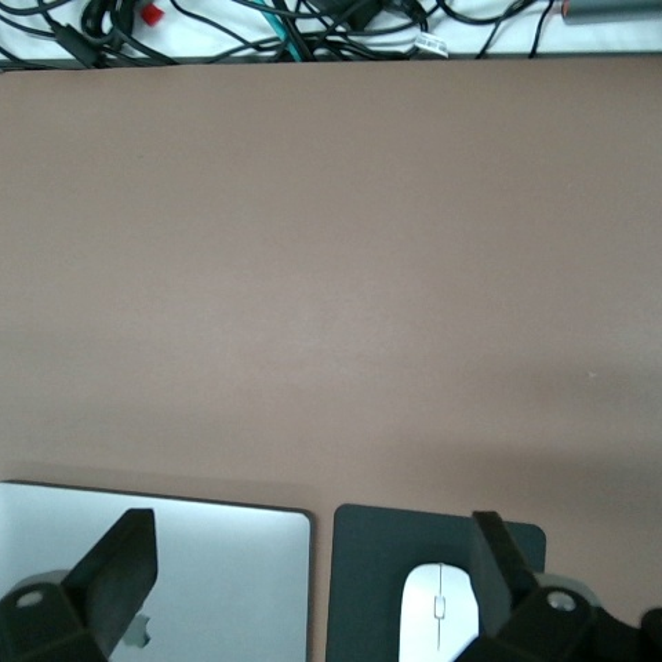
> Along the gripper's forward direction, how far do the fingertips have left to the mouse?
approximately 0.217 m
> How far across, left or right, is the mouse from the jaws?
right 0.079 m
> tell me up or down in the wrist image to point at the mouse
down
